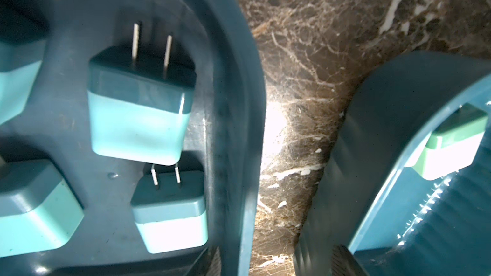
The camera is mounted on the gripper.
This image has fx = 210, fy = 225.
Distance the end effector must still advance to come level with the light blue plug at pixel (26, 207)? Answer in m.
The light blue plug at pixel (26, 207) is 0.019 meters ahead.
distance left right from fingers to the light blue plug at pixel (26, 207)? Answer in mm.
126 millimeters left or so.
